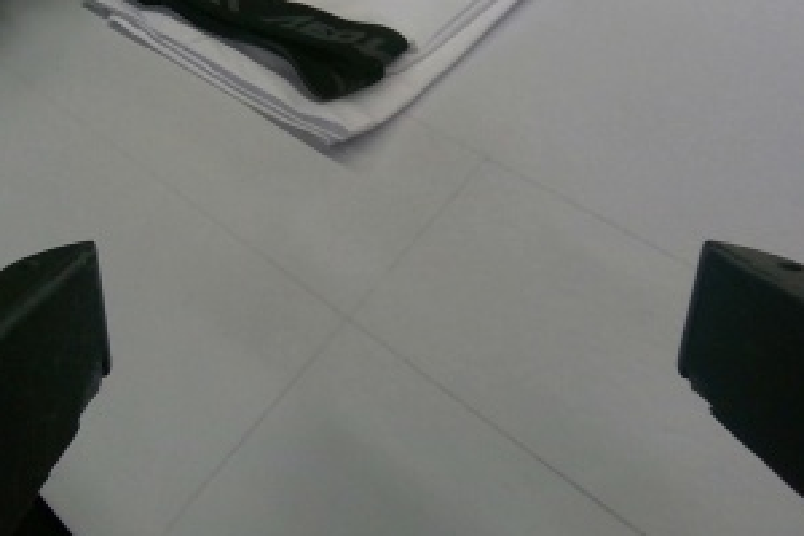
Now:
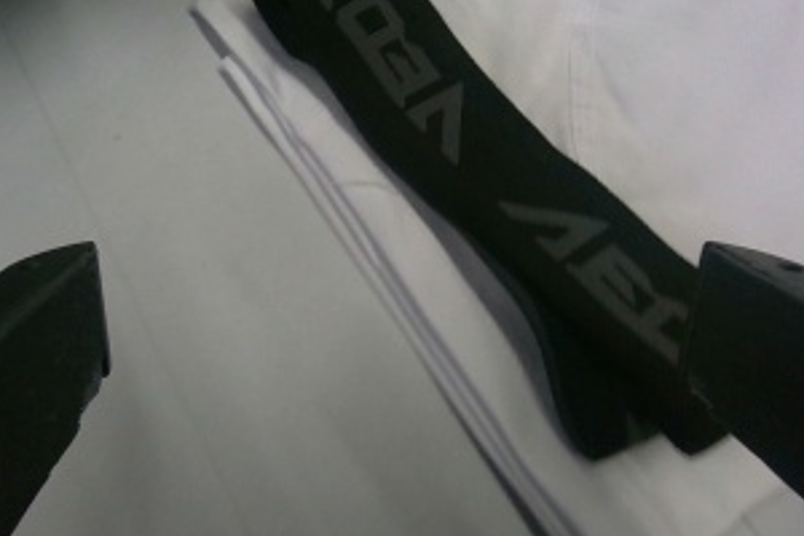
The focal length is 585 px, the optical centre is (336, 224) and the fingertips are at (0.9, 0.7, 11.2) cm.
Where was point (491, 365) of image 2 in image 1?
[276, 86]
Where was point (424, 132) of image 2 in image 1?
[219, 5]
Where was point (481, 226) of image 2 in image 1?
[254, 29]
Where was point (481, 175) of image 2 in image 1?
[249, 12]
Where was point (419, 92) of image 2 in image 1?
out of view
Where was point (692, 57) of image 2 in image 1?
out of view
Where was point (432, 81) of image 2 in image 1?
out of view
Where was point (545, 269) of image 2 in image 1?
[286, 33]
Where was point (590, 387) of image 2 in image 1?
[316, 69]
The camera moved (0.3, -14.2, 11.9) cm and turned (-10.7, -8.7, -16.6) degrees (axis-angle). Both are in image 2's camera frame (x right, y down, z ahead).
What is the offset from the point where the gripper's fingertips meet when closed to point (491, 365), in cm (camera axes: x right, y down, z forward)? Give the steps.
In image 1: (276, 86)
Lens distortion: small
Without the rotation = (276, 86) rotated by (10.7, 8.7, 16.6) degrees = (424, -34)
Parallax in y = -34 - 365 = -399 px
Pixels from centre = -34 - 224 = -258 px
Depth = (focal length × move down - pixels from centre × move ahead) / parallax = (585 × (-14.2) - (-258) × 11.9) / (-399) = (-8307 - (-3070.2)) / (-399) = -5236.8 / (-399) = 13.1 cm
Right of the camera = (x - centre x) × depth / focal length = (491 - 336) × 13.1 / 585 = 3.5 cm
Down from the camera = (y - centre y) × depth / focal length = (365 - 224) × 13.1 / 585 = 3.2 cm
From the fingertips = (right, down, depth) - fingertips = (3.5, 3.2, 13.1) - (0.9, 0.7, 11.2) = (2.6, 2.5, 1.9) cm
Between the fingers? no
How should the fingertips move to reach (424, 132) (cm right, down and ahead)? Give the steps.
In image 1: (219, 5)
Lens distortion: small
Without the rotation = (219, 5) rotated by (10.7, 8.7, 16.6) degrees = (391, -140)
Parallax in y = -140 - 132 = -272 px
Pixels from centre = -140 - 224 = -364 px
Depth = (focal length × move down - pixels from centre × move ahead) / parallax = (585 × (-14.2) - (-364) × 11.9) / (-272) = (-8307 - (-4331.6)) / (-272) = -3975.4 / (-272) = 14.6 cm
Right of the camera = (x - centre x) × depth / focal length = (424 - 336) × 14.6 / 585 = 2.2 cm
Down from the camera = (y - centre y) × depth / focal length = (132 - 224) × 14.6 / 585 = -2.3 cm
From the fingertips = (right, down, depth) - fingertips = (2.2, -2.3, 14.6) - (0.9, 0.7, 11.2) = (1.3, -3.0, 3.4) cm
Between the fingers? no
